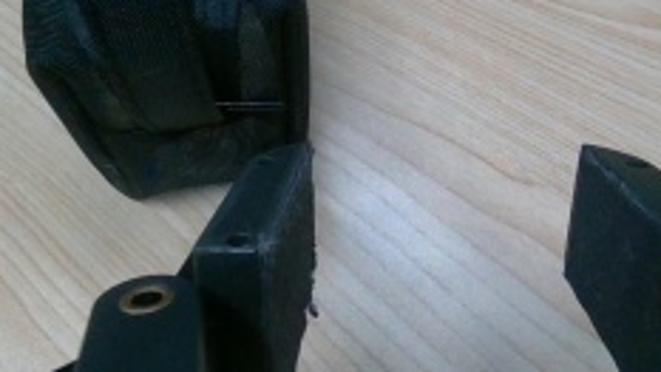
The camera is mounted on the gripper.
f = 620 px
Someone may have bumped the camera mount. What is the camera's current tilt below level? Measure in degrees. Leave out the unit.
54
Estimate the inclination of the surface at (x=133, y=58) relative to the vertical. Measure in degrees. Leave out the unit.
4
